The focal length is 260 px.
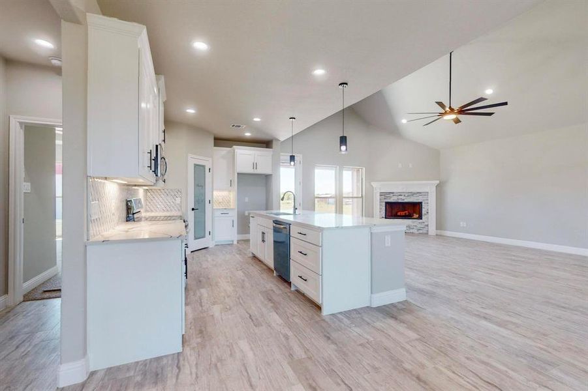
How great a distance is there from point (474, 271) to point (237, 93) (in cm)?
461

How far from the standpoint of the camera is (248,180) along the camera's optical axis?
6.93 metres

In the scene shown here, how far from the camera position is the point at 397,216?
8.24 meters

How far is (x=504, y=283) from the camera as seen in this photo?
3.54 m

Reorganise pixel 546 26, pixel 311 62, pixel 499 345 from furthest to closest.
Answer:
1. pixel 546 26
2. pixel 311 62
3. pixel 499 345

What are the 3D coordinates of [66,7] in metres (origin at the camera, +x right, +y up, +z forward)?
(-1.36, 1.13, 1.54)

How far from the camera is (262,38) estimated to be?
2.35 m

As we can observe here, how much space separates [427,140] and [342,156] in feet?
8.23

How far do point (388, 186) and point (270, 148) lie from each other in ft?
13.5

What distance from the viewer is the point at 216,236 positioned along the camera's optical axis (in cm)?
608

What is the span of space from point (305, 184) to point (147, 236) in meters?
5.90

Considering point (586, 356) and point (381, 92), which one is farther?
point (381, 92)

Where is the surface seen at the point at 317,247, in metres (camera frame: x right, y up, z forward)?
(0.24, -0.55, 2.66)

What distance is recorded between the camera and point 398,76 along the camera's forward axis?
310 cm

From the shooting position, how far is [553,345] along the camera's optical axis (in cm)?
209

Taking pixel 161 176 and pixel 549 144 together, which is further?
pixel 549 144

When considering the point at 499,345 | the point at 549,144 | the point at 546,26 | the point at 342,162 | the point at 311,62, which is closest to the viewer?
the point at 499,345

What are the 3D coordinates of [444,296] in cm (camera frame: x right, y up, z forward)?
(183, -123, 312)

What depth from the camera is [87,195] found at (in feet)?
5.77

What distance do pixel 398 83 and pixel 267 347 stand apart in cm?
632

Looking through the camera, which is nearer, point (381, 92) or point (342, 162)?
point (381, 92)

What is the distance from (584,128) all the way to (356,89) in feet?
17.2

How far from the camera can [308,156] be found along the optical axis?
25.0ft
